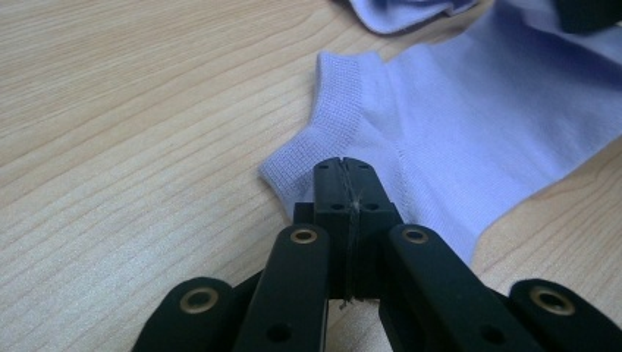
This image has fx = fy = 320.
Please report the distance between the lens and point (565, 132).
A. 22 centimeters
B. 13 centimeters
C. 5 centimeters
D. 8 centimeters
B.
Please report the distance between the lens and point (200, 173).
A. 11 centimeters
B. 21 centimeters
C. 37 centimeters
A.
Please report the distance between the lens and point (561, 115).
A. 7 centimeters
B. 3 centimeters
C. 27 centimeters
D. 14 centimeters
D.
Please report the distance between the lens and point (298, 109).
A. 7 centimeters
B. 42 centimeters
C. 24 centimeters
D. 13 centimeters
D.
Please report the distance between the lens and point (28, 280).
A. 9 centimeters
B. 5 centimeters
A.
